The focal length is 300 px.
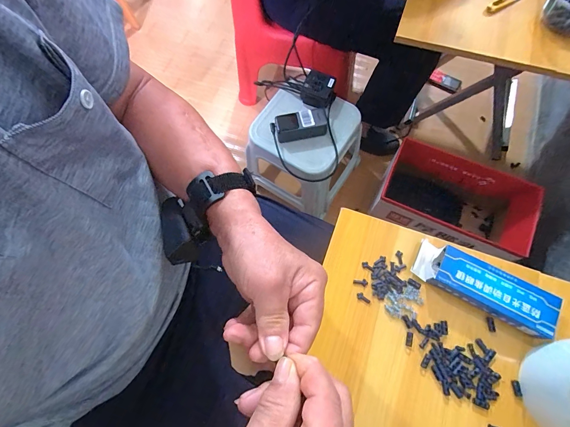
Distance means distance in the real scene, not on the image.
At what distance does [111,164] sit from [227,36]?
140.5 cm

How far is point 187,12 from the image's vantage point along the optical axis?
1.507 meters

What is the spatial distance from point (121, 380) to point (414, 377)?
0.364 metres

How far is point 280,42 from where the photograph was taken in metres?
0.933

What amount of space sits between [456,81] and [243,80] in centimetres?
82.9

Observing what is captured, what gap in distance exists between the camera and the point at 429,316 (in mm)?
415

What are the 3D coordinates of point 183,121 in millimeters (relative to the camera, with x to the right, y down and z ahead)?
(-106, -96, 312)

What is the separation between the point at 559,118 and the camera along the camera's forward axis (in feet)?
3.282

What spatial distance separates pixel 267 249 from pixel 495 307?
0.336 meters

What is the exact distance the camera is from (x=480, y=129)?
1.153 m

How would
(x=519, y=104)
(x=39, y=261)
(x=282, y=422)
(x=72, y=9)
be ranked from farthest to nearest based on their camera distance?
(x=519, y=104) → (x=72, y=9) → (x=39, y=261) → (x=282, y=422)

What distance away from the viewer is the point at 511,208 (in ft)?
2.883

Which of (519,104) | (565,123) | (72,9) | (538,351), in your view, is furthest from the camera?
(519,104)

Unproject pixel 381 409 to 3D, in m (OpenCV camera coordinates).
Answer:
(0.124, 0.251, 0.383)

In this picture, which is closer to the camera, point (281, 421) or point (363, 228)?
point (281, 421)

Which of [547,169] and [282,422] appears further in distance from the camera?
[547,169]

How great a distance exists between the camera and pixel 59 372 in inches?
10.03

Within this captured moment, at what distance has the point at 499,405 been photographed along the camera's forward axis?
37.5cm

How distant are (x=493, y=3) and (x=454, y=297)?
2.002 feet

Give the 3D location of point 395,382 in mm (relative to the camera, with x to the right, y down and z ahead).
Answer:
(145, 222, 392)

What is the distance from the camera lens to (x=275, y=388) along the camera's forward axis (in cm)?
19.5

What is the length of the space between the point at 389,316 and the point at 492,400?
0.153 meters

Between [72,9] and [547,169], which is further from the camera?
[547,169]
